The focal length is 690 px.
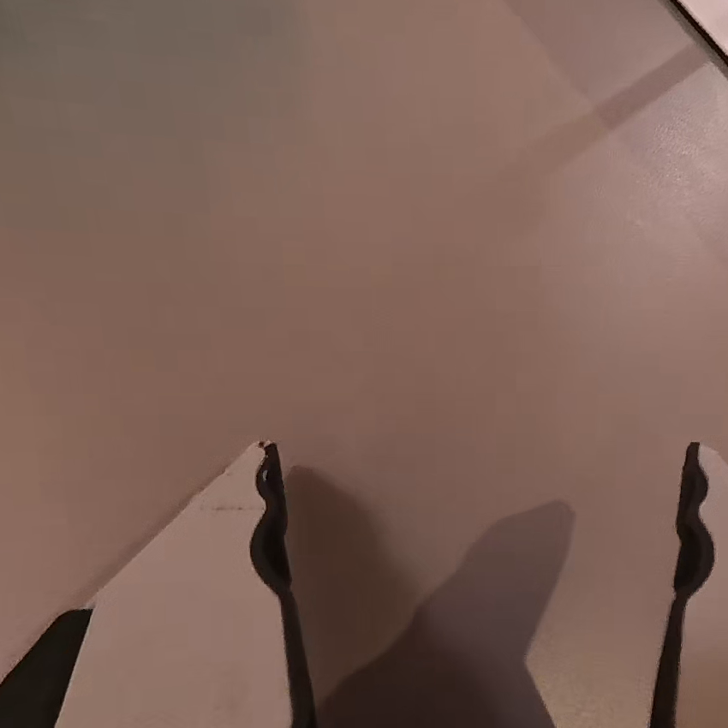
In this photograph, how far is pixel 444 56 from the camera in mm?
249

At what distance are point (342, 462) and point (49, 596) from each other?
0.066 meters

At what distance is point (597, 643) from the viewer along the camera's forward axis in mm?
149

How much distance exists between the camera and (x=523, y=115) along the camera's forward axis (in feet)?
0.795

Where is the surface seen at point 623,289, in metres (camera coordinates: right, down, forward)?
(0.081, -0.021, 0.210)

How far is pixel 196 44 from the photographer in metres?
0.231

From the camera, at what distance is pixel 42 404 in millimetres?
165

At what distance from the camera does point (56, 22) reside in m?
0.226

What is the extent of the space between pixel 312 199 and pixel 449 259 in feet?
0.133

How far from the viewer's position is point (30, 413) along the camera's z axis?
0.538 feet

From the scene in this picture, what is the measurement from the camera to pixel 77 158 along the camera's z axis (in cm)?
20.2

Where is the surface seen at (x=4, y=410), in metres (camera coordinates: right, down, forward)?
(-0.074, 0.013, 0.163)

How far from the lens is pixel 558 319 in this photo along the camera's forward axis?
200mm

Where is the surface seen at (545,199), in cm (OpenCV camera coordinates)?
(5.9, -4.9, 22.4)
